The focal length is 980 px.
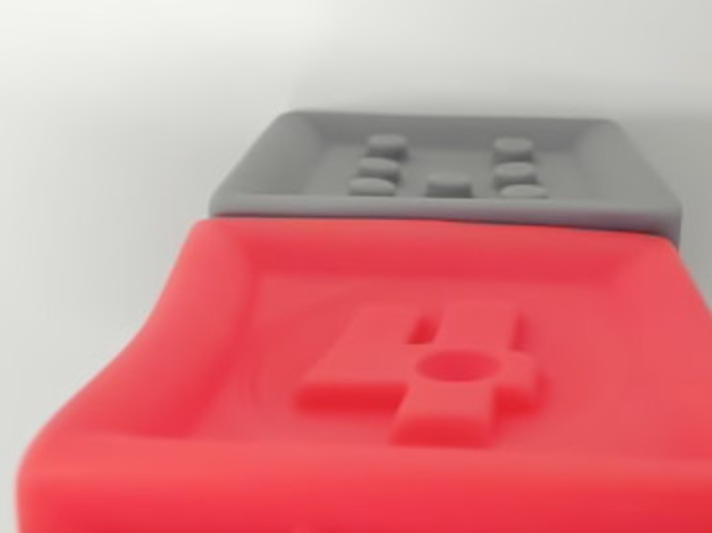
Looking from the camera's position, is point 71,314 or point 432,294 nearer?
point 432,294

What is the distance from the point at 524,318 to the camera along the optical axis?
9.3 cm

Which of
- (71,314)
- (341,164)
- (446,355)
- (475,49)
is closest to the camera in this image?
(446,355)

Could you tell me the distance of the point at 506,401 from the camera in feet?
0.26

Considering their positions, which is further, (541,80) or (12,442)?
(12,442)

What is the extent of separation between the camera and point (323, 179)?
0.416 feet

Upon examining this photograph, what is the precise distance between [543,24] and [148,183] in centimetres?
7.0

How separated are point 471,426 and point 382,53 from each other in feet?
0.32

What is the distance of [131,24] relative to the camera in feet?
0.53

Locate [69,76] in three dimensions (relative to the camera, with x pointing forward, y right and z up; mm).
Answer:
(164, -46, 31)

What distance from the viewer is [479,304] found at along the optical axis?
93 mm

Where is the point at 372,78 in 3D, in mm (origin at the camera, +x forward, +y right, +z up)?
(159, 3, 30)

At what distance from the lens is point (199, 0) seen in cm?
15.8

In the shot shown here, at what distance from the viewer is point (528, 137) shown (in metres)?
0.15

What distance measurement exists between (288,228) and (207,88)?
68mm

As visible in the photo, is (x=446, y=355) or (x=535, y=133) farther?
(x=535, y=133)

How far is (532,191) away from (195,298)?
44mm

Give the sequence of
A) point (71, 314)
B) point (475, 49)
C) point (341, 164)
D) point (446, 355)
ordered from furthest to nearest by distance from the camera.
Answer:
point (71, 314) → point (475, 49) → point (341, 164) → point (446, 355)

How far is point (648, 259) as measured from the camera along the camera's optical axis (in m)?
0.10

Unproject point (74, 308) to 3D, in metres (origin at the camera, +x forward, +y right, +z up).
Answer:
(0.177, -0.048, -0.007)

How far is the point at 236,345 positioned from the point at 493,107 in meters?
0.09

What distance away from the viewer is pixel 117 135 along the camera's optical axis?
0.17 m

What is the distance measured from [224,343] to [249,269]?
14 mm
